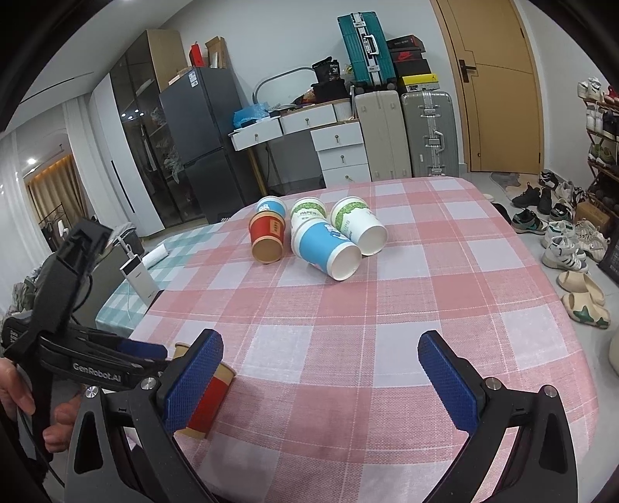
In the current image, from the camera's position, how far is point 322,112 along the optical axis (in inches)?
54.08

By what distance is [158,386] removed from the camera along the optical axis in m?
0.063

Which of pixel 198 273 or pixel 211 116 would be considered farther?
pixel 211 116

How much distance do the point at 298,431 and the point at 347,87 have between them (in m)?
1.823

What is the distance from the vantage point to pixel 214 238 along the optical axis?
585mm

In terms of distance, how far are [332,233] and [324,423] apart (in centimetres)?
23.3

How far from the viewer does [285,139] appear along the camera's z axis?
1.955m

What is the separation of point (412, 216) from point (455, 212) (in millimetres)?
89

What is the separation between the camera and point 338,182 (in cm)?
169.5

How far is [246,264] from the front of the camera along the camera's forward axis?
42.9 centimetres

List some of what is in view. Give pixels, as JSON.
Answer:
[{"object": "teal cloth", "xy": [132, 290]}]

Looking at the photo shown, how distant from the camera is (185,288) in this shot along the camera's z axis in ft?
1.385

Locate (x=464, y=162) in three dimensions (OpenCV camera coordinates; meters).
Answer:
(1.354, -0.975, 1.755)

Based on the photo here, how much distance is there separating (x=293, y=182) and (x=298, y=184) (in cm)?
6.1

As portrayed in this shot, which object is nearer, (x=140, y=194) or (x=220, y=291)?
(x=220, y=291)

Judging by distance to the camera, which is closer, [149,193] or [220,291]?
[220,291]

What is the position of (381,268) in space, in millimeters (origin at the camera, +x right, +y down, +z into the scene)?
(87, 2, 325)

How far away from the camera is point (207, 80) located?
1329mm
